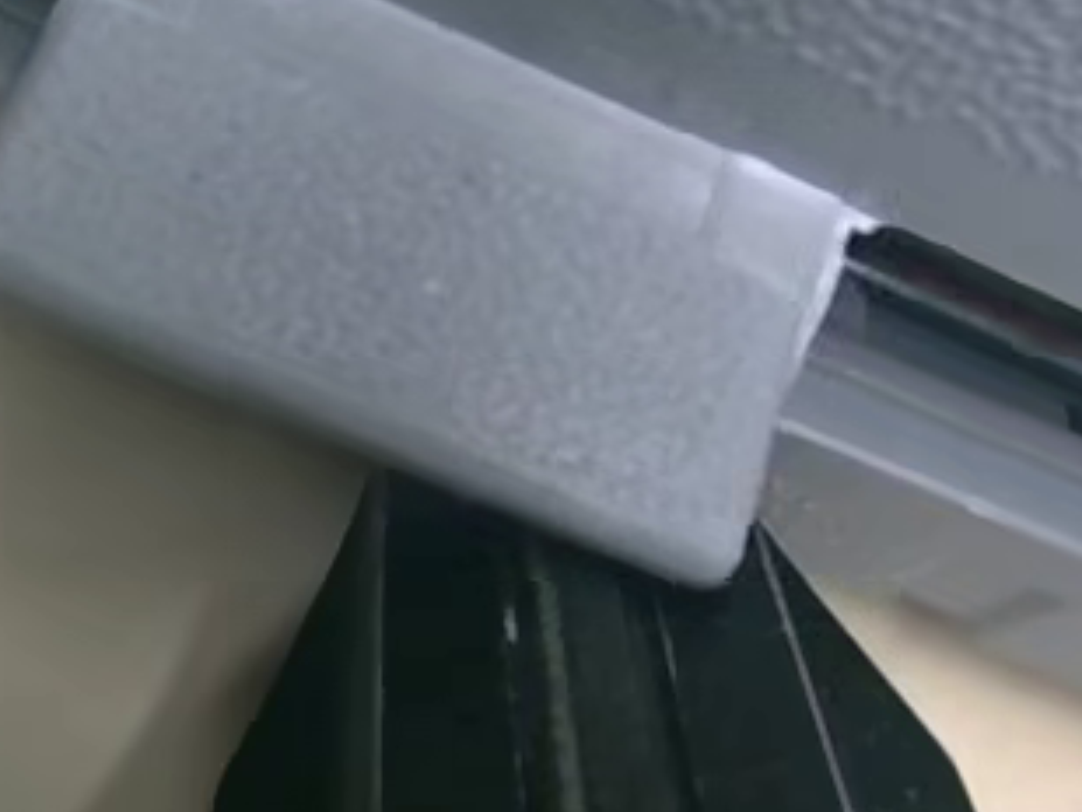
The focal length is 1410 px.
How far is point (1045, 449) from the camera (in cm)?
8.3
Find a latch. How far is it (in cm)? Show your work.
Pixel: (386, 250)
Edges: (30, 71), (778, 404)
Size in pixels = √((778 − 30)² + (404 − 71)²) = 819 px
Physical size ≈ 3.6 cm
Depth = focal length × physical size ÷ size in pixels = 1410 × 3.6 ÷ 819 = 6.2 cm
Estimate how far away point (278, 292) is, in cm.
5.9
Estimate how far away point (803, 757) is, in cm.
6.0
